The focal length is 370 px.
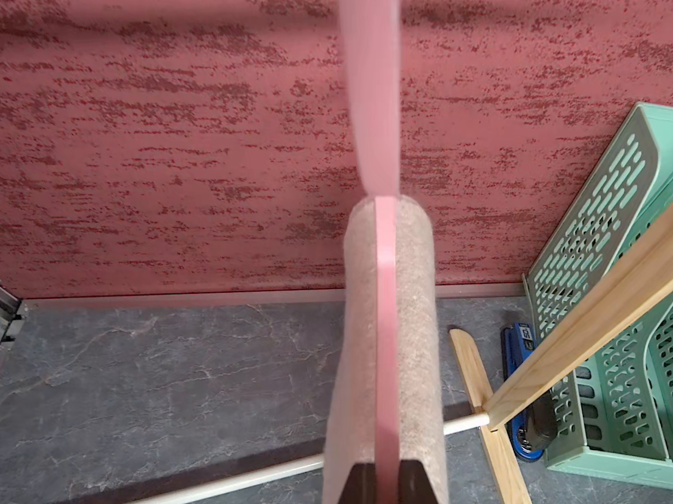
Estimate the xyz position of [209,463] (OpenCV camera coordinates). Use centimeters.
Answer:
(-13.5, 21.8, 41.6)

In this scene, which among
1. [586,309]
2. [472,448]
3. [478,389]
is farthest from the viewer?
[478,389]

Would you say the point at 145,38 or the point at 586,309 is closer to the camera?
the point at 586,309

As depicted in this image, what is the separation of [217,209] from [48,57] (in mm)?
176

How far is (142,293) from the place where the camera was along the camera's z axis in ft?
1.844

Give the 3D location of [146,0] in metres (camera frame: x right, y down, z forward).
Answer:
(-0.127, -0.162, 0.283)

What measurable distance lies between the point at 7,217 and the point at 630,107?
2.144 feet

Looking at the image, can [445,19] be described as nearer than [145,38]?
Yes

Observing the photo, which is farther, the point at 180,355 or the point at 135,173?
the point at 180,355

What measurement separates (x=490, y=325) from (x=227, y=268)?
0.371m

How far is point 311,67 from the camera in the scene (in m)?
0.312

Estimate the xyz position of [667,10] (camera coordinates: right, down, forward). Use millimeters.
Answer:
(258, -176, 260)

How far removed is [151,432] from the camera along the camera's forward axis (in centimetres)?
44.0

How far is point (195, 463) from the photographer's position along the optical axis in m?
0.417

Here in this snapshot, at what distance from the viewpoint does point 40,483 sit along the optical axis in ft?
1.373

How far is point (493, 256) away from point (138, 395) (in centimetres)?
48.3

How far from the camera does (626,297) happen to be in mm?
190

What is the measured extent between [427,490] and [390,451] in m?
0.013

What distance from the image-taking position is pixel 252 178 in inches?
15.92

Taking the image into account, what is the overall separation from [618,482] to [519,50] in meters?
0.443

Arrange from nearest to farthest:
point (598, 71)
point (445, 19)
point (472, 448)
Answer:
point (445, 19), point (598, 71), point (472, 448)

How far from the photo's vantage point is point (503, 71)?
0.302 meters

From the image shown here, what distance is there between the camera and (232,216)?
44.7 centimetres
